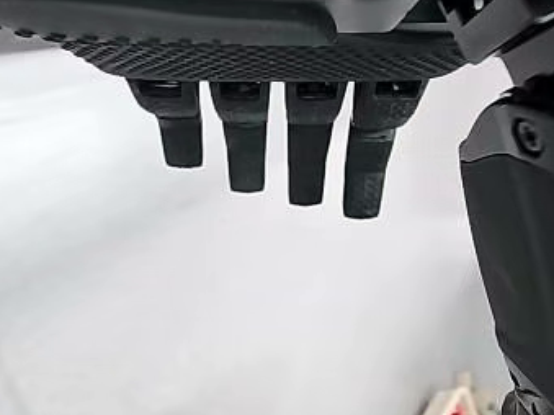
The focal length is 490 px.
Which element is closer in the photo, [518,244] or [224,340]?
[518,244]

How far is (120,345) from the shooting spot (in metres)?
0.646

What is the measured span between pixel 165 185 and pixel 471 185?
692mm

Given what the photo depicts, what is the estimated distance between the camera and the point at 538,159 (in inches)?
2.50

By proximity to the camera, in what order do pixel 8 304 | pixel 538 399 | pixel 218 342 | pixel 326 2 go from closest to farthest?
1. pixel 326 2
2. pixel 538 399
3. pixel 8 304
4. pixel 218 342

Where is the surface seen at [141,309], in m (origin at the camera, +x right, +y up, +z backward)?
(-0.187, -0.142, -0.679)

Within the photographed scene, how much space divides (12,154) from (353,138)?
0.531 metres

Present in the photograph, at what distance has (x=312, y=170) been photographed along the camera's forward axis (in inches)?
6.48

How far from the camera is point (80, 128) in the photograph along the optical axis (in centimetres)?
64.0

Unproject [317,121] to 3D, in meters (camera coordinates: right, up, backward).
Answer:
(0.012, 0.024, -0.143)

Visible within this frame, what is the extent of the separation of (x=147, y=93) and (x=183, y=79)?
0.82 inches

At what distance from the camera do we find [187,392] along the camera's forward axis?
722 mm

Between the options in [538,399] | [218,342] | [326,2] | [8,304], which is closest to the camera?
[326,2]

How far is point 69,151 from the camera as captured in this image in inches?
24.64

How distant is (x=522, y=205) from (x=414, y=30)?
0.030 m

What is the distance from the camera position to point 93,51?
3.09 inches

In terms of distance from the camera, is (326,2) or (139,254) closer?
(326,2)

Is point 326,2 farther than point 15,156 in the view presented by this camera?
No

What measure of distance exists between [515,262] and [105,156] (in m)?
0.653

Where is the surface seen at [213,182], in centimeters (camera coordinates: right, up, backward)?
(-10.4, 4.2, -81.9)

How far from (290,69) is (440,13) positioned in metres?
0.026

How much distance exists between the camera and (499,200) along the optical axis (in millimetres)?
72

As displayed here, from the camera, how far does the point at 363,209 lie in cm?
17.8
